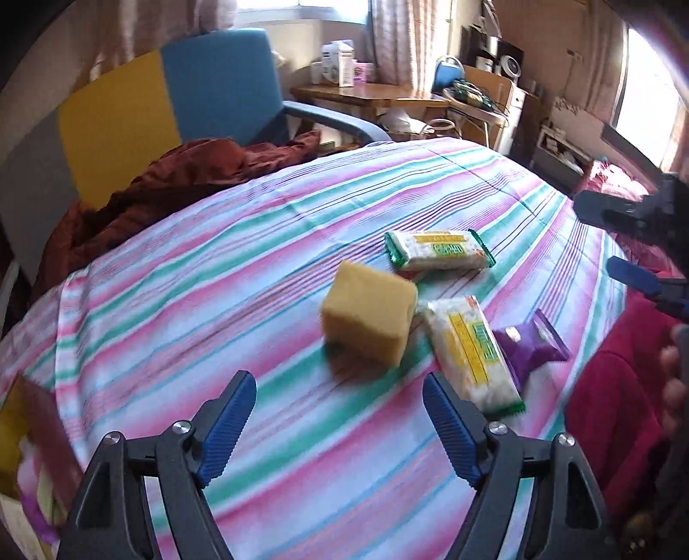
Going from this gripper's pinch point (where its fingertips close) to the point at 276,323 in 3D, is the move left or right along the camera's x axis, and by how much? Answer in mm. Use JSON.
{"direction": "left", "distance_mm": 50}

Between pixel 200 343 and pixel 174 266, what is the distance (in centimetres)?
11.2

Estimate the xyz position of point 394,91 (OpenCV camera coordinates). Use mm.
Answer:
(236, -888, 849)

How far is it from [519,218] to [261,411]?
0.417 m

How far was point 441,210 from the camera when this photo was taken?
314 mm

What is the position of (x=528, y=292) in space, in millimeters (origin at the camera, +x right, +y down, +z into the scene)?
(205, -9, 234)

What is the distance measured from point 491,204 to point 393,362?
0.317 meters

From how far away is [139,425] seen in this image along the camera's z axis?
0.485 ft

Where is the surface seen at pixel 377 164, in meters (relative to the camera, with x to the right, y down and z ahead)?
(0.063, -0.225, 0.392)

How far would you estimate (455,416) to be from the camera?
0.263 ft

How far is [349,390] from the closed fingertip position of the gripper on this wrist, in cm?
5.7

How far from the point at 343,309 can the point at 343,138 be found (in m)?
1.476

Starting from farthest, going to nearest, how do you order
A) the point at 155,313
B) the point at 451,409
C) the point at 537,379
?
the point at 155,313 > the point at 537,379 > the point at 451,409

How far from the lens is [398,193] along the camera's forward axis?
1.097ft

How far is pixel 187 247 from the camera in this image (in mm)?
268

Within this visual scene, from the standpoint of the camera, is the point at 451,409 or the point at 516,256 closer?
the point at 451,409

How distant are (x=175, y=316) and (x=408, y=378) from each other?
0.684ft

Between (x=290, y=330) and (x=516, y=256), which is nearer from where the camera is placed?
(x=290, y=330)

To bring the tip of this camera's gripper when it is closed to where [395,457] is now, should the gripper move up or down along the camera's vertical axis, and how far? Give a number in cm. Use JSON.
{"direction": "down", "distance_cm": 6.6}

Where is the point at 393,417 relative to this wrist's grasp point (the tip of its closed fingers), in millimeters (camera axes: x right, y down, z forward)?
(38, 44, 36)

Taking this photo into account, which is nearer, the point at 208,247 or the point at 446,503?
the point at 446,503

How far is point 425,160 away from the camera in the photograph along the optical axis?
419mm

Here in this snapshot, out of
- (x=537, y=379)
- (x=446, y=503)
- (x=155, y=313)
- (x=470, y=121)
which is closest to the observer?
(x=446, y=503)

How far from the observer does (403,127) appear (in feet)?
2.838

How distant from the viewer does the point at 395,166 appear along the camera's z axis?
39.1 centimetres

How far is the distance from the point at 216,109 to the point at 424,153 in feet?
2.161

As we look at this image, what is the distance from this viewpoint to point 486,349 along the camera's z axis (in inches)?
6.79
